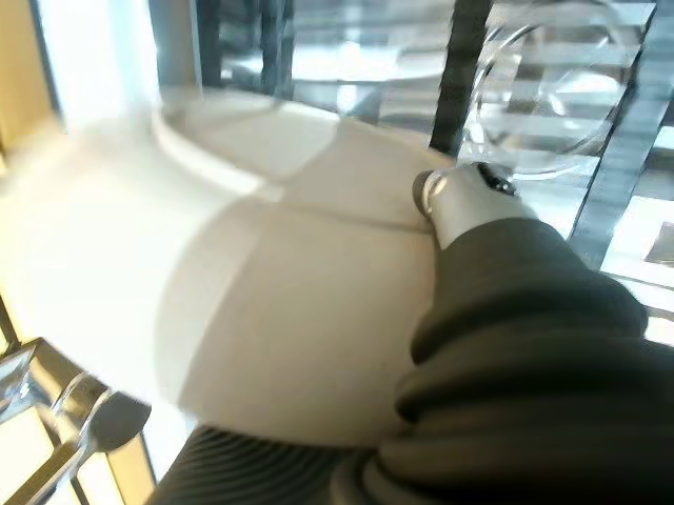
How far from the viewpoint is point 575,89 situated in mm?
150

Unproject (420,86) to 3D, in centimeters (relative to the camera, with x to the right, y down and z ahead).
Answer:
(5.1, -9.5, 17.9)

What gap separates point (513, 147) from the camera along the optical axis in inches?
6.67

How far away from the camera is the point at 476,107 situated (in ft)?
0.560

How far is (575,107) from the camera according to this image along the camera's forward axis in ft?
0.501

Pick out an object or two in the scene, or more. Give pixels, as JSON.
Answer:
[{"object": "clear glass", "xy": [548, 94]}, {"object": "white plate", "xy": [211, 284]}, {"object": "spoon", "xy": [95, 422]}]

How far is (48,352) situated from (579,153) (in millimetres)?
309

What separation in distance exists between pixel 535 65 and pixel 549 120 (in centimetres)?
2.7

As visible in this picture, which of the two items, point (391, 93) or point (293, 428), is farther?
point (391, 93)

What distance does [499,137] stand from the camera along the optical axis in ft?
0.559

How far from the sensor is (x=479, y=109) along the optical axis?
0.170m

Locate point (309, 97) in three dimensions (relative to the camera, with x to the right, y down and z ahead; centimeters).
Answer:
(-1.3, -10.2, 20.5)

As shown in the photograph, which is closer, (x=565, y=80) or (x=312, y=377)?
(x=312, y=377)

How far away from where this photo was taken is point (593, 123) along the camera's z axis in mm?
152

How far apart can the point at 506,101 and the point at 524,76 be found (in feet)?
0.042

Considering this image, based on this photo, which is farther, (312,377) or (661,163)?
(661,163)

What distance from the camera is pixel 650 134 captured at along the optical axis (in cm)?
14.4

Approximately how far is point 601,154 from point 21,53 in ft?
1.121
